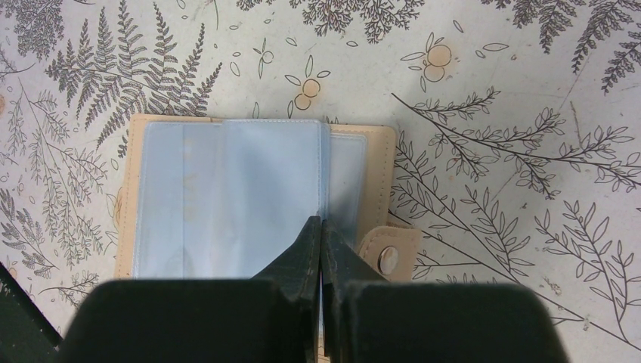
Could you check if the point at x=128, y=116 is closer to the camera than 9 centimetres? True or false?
False.
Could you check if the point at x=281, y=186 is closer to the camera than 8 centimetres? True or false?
False.
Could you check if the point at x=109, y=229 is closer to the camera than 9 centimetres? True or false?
False.
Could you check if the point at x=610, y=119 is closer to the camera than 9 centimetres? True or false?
False.
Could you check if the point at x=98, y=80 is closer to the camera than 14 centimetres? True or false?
False.
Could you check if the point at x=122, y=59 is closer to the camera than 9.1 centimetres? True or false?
False.
